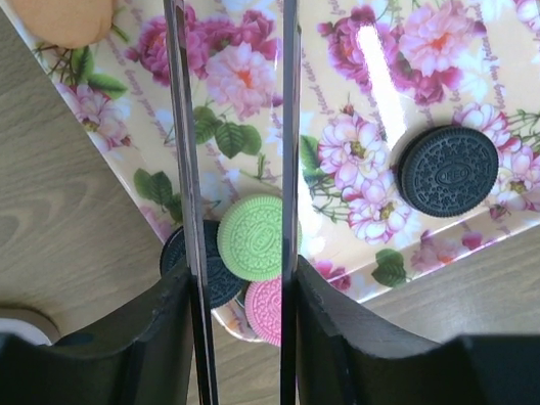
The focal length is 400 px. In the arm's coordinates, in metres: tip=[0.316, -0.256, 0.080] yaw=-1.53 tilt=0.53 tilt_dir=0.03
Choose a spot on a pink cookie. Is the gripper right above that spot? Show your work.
Pink cookie: pixel (263, 295)
Where the gripper would land: (243, 220)
Error right in the picture: about 0.010 m
Error up in the picture: about -0.046 m
Picture right, in the arm's axes = (cos(yaw), sin(yaw)) = (cos(-1.53), sin(-1.53)) = (0.041, -0.999)
Picture up, in the arm's axes = (-sin(yaw), cos(yaw)) = (0.999, 0.041)
Move = error right * picture right + error up * picture up = 0.010 * (0.041, -0.999) + (-0.046) * (0.999, 0.041) = (-0.046, -0.012) m
Goal = tip + move = (0.316, -0.256) + (-0.046, -0.012) = (0.270, -0.268) m
Length of the move = sqrt((-0.046)^2 + (-0.012)^2) = 0.048 m
Lined up (within 0.02 m)? 0.048 >= 0.02, so no
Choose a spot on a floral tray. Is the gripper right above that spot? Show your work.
Floral tray: pixel (413, 49)
Where the gripper would land: (243, 220)
Error right in the picture: about 0.079 m
Error up in the picture: about 0.078 m
Picture right, in the arm's axes = (cos(yaw), sin(yaw)) = (cos(-1.53), sin(-1.53)) = (0.041, -0.999)
Picture up, in the arm's axes = (-sin(yaw), cos(yaw)) = (0.999, 0.041)
Move = error right * picture right + error up * picture up = 0.079 * (0.041, -0.999) + 0.078 * (0.999, 0.041) = (0.081, -0.076) m
Goal = tip + move = (0.316, -0.256) + (0.081, -0.076) = (0.397, -0.332) m
Length of the move = sqrt(0.081^2 + (-0.076)^2) = 0.111 m
Lined up (within 0.02 m)? 0.111 >= 0.02, so no
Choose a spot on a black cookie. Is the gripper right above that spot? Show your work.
Black cookie: pixel (447, 168)
Where the gripper would land: (243, 220)
Error right in the picture: about 0.097 m
Error up in the picture: about 0.024 m
Picture right, in the arm's axes = (cos(yaw), sin(yaw)) = (cos(-1.53), sin(-1.53)) = (0.041, -0.999)
Picture up, in the arm's axes = (-sin(yaw), cos(yaw)) = (0.999, 0.041)
Move = error right * picture right + error up * picture up = 0.097 * (0.041, -0.999) + 0.024 * (0.999, 0.041) = (0.028, -0.096) m
Goal = tip + move = (0.316, -0.256) + (0.028, -0.096) = (0.344, -0.352) m
Length of the move = sqrt(0.028^2 + (-0.096)^2) = 0.100 m
Lined up (within 0.02 m)? 0.100 >= 0.02, so no
